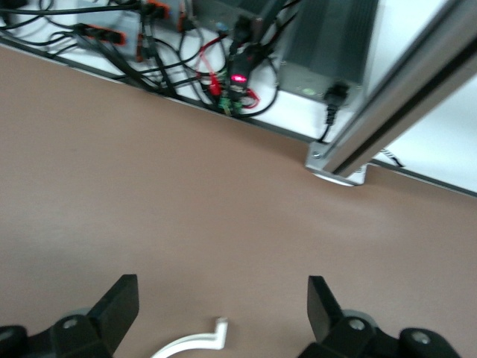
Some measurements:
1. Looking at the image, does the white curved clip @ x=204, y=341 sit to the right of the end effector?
No.
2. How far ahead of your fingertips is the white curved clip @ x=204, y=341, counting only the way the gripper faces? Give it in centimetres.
Around 12 centimetres.
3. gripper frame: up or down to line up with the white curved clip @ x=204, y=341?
Down.
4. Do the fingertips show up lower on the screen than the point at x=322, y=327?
No.
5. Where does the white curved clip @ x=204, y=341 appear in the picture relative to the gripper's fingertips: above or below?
Below.
